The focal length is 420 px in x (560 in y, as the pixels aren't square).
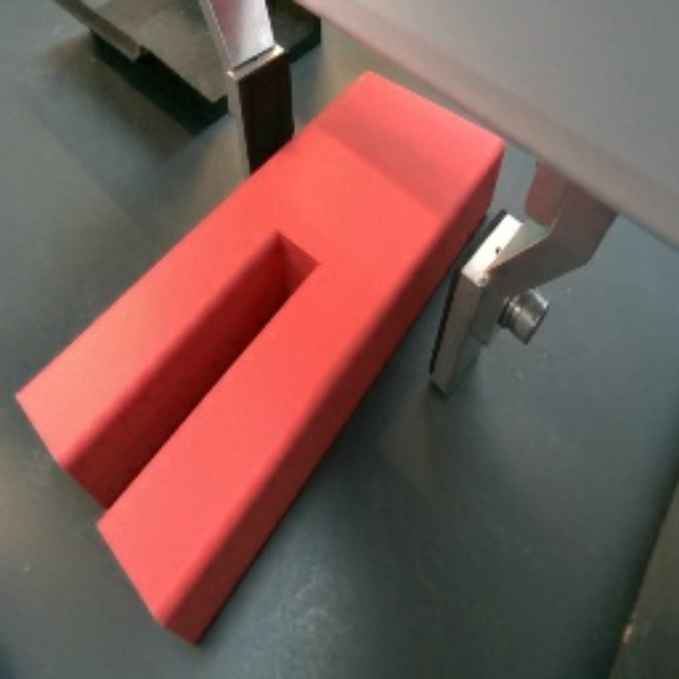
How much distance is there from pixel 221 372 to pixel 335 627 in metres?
0.066

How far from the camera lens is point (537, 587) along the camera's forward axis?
103 mm

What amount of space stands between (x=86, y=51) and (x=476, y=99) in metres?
0.256

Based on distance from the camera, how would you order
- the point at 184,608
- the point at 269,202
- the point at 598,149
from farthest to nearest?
1. the point at 269,202
2. the point at 184,608
3. the point at 598,149

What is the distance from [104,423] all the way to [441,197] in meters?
0.109

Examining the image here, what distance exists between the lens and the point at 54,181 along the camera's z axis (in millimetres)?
185

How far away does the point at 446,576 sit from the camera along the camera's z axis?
10.5cm

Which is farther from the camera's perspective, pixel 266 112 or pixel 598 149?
pixel 266 112

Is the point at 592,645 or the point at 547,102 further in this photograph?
the point at 592,645

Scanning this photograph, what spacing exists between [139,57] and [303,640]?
168 mm

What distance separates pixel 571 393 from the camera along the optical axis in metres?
0.127

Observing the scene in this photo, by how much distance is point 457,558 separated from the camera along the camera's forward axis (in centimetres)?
10.7

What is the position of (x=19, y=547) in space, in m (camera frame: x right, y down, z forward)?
(-0.085, 0.043, 0.112)

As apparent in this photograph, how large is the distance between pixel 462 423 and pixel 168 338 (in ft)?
0.284

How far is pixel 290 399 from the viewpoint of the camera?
0.102 m

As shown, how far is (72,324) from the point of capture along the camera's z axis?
0.147 meters

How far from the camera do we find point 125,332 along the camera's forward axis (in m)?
0.114

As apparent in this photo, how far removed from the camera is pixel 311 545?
0.110 m

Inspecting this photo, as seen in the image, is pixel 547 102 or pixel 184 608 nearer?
pixel 547 102

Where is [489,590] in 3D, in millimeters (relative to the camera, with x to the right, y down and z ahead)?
(40, 47, 103)

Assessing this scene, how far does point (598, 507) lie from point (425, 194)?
8.4 cm

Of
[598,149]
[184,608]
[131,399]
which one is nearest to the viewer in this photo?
[598,149]

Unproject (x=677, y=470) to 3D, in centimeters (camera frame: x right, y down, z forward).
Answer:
(9.7, 2.8, 11.5)
